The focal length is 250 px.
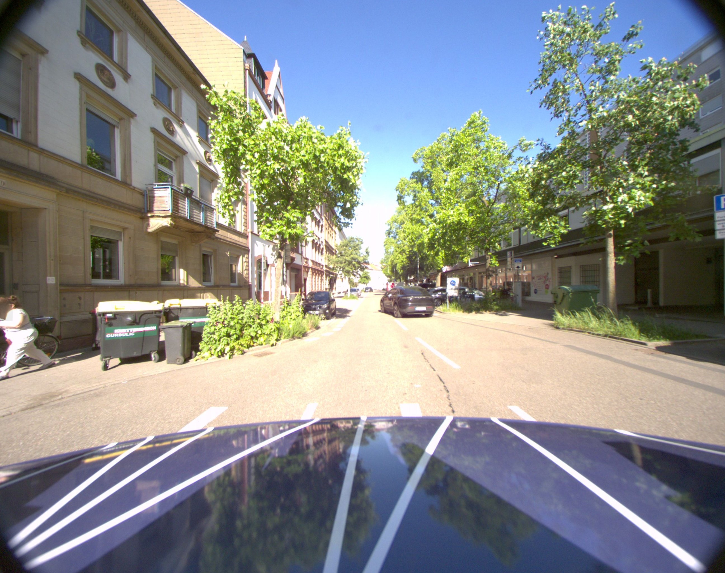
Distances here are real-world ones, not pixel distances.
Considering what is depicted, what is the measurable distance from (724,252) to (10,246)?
22311 mm

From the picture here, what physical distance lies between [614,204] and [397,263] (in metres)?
46.8

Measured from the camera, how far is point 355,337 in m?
8.80

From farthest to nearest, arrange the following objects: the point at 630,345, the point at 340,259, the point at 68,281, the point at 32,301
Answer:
the point at 340,259, the point at 630,345, the point at 68,281, the point at 32,301

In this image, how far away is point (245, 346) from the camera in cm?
659

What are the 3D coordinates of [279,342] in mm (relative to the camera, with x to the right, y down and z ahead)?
(-2550, 1599, 7685)

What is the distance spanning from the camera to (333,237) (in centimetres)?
4982

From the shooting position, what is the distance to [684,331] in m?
8.19

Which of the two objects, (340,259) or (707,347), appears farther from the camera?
(340,259)

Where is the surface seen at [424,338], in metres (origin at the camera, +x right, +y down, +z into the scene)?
(1.99, 1.62, 8.30)

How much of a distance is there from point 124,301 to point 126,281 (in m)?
0.64

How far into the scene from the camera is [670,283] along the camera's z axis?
14.1 metres

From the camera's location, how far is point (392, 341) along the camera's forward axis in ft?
26.7

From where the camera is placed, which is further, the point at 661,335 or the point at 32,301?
the point at 661,335

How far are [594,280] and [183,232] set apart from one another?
75.5 ft

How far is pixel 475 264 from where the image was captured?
33707 millimetres

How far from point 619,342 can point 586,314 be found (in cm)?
147

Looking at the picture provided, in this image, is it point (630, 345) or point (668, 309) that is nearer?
point (630, 345)

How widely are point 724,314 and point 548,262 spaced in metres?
10.4

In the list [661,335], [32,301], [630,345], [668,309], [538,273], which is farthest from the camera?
[538,273]

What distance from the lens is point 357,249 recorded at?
31.7 m

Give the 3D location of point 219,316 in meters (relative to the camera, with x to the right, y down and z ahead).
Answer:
(-3.73, 0.70, 6.56)

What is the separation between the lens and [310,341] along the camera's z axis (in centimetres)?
849
